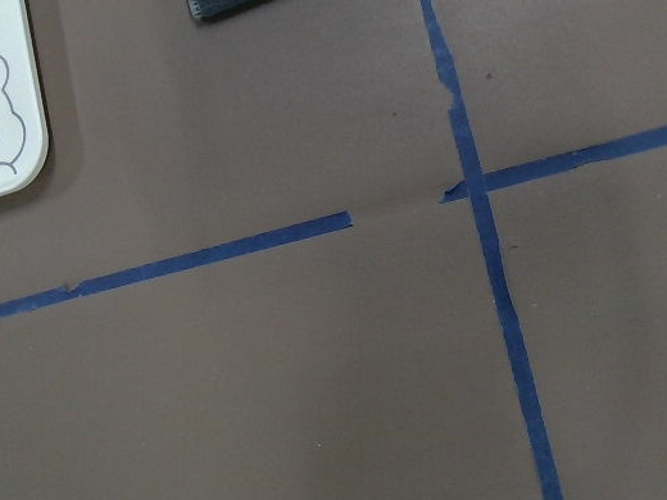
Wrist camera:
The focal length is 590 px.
Prompt: Does the gap between the lens and the spot at pixel (281, 494) exceed 60cm?
Response: no

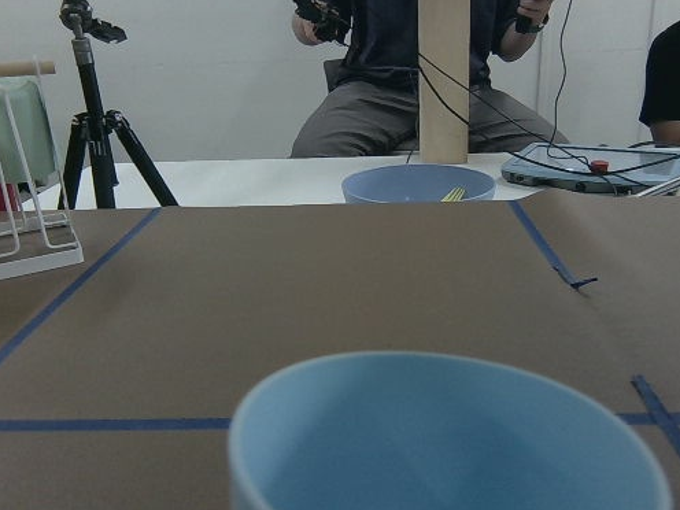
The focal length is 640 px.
Prompt: Does the gap between the lens and the spot at pixel (562, 278) exceed 88cm?
Response: no

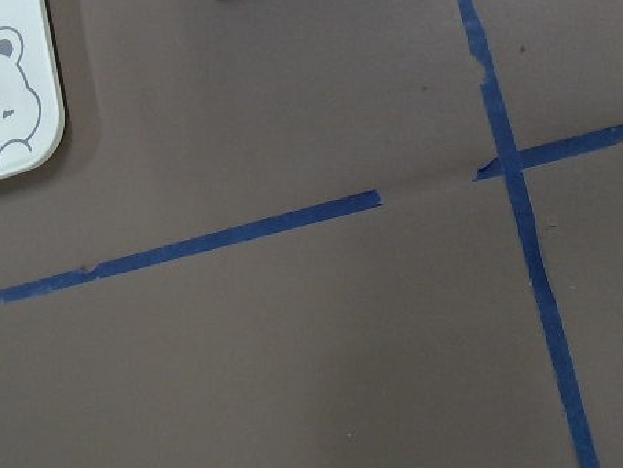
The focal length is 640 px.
Prompt: Does the gap between the lens and the spot at pixel (498, 384) exceed 23cm?
Response: yes

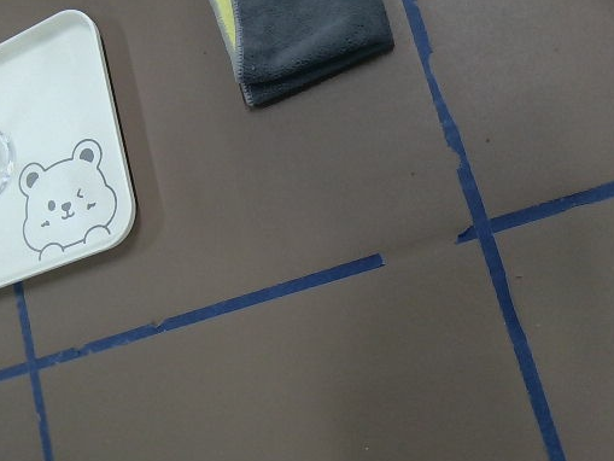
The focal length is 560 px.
Prompt: Does the gap between the lens and the spot at pixel (316, 39) exceed 20cm?
Response: yes

